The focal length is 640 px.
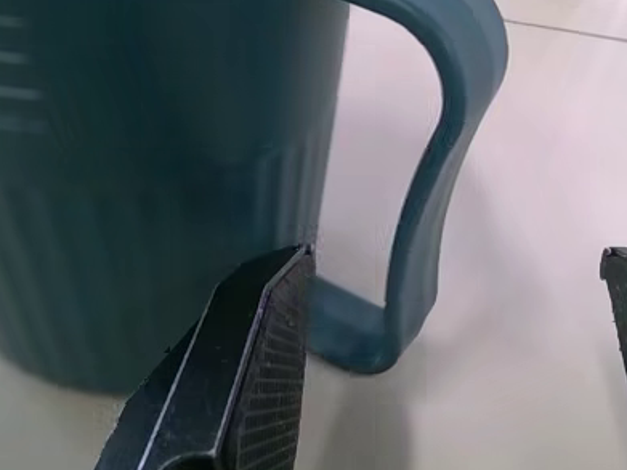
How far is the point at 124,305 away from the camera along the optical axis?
10.5cm

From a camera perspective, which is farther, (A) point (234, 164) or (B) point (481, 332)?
(B) point (481, 332)

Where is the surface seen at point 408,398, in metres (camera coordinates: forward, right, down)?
(0.124, 0.019, 0.032)

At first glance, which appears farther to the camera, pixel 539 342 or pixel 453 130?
pixel 539 342

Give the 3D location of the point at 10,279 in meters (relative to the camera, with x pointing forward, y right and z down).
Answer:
(0.104, -0.047, 0.007)

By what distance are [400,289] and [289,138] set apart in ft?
0.099

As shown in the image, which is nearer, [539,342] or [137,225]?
[137,225]

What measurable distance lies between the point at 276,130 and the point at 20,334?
0.061 m

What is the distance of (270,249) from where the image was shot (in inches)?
4.24

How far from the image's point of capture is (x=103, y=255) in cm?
9.6

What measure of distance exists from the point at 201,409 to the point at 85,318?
52 millimetres

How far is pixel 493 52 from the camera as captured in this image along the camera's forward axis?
0.279ft

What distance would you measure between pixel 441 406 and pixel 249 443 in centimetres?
6.8

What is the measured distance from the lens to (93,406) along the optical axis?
120 mm

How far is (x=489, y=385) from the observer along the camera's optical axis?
5.00 inches

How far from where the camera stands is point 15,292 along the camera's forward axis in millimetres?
106

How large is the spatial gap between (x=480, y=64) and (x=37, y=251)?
0.068 metres

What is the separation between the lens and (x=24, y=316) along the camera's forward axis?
0.362 ft

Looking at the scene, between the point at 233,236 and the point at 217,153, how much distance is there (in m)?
0.017

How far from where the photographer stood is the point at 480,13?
8.3 centimetres

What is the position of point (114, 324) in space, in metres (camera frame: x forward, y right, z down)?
(0.108, -0.033, 0.015)
